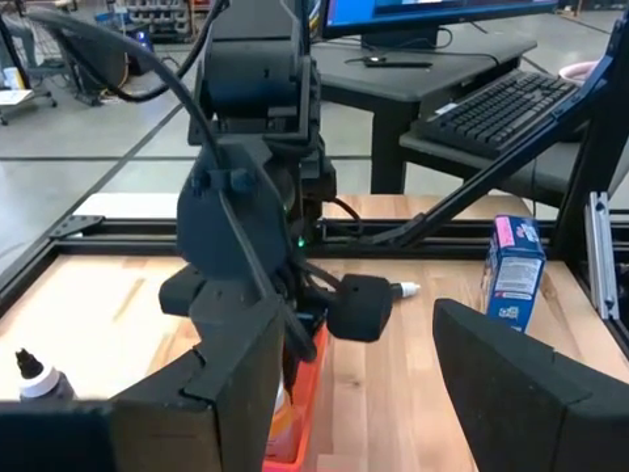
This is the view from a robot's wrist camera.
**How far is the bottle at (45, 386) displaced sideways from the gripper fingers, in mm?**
left by 228

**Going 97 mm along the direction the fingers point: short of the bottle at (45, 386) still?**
yes

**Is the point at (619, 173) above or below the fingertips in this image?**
above

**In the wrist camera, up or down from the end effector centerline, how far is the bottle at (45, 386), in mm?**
down by 166

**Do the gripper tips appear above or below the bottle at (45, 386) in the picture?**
above

